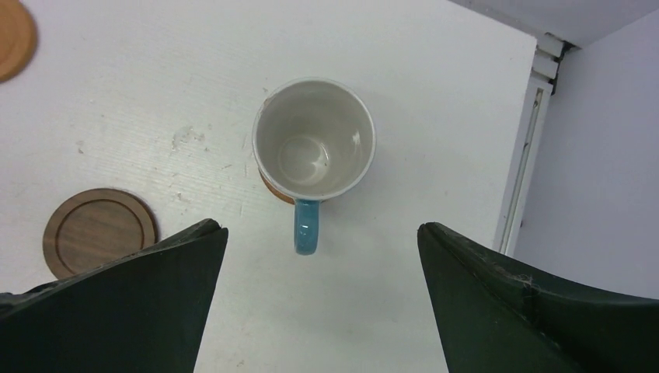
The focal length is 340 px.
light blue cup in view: yes
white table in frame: yes
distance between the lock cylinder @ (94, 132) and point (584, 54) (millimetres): not visible
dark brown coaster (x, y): (99, 231)
